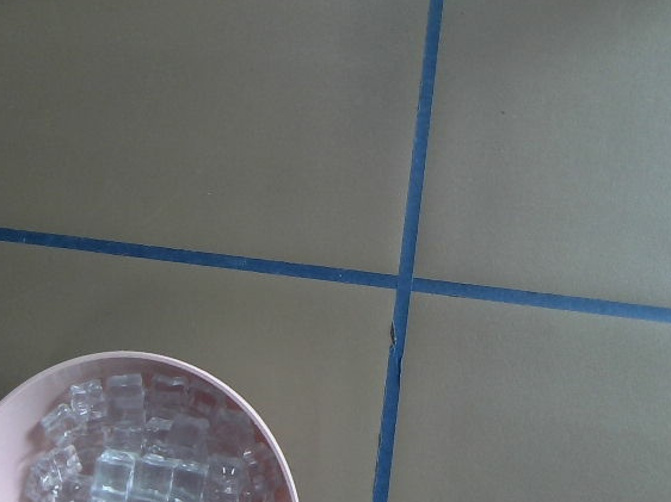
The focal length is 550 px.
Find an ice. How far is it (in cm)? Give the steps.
Position in the image: (62, 422)
Opposite edges: (48, 438), (74, 412)
Size in the image = sqrt((74 - 48)^2 + (438 - 412)^2) = 37 px
Physical size: about 2.4 cm
Distance from the camera = focal length * physical size / size in the image = 550 * 2.4 / 37 = 35.7 cm
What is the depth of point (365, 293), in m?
0.40
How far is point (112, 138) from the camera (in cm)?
43.0
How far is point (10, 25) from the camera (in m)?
0.45
